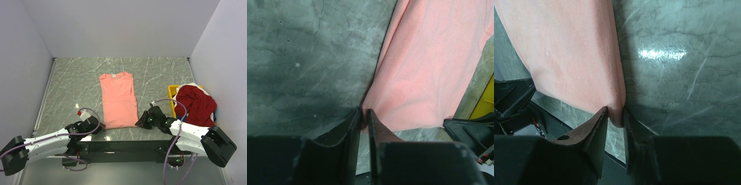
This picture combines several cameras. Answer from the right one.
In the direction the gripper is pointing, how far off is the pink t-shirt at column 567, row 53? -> 53 millimetres
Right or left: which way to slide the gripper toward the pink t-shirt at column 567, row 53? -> Left
